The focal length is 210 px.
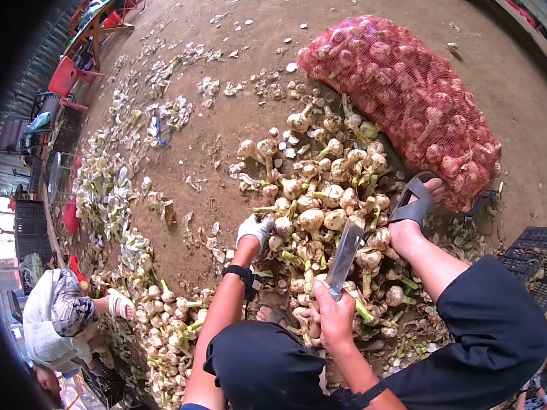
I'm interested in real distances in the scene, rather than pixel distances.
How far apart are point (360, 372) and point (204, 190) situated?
68.8 cm

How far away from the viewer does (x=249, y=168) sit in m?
0.681

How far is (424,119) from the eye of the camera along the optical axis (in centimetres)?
40.0

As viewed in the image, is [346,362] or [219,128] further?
[219,128]

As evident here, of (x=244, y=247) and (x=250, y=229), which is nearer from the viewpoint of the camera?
(x=244, y=247)

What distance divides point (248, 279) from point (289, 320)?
286 mm

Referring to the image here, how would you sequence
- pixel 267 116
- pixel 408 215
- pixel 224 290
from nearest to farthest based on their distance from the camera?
pixel 224 290 < pixel 408 215 < pixel 267 116

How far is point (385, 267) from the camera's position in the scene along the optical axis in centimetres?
51.9

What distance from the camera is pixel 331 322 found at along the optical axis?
30.0 cm

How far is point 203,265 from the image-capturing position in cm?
70.8

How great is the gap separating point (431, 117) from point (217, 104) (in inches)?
28.64

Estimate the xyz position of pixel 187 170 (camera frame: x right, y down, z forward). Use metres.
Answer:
(-0.332, -0.129, 0.751)

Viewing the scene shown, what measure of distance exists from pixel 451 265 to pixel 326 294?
0.244 m

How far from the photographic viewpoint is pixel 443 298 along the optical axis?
25.1 cm

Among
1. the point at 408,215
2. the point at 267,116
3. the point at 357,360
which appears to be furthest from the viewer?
the point at 267,116

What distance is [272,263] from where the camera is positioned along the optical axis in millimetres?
633

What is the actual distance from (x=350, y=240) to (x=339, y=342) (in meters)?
0.179

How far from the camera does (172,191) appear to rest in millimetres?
758

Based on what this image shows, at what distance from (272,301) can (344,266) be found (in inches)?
15.03

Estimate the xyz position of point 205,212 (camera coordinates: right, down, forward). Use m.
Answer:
(-0.241, 0.024, 0.713)

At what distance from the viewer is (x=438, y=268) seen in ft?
0.931

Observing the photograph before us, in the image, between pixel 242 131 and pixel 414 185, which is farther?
pixel 242 131

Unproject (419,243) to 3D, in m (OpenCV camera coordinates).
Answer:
(0.337, 0.090, 0.399)
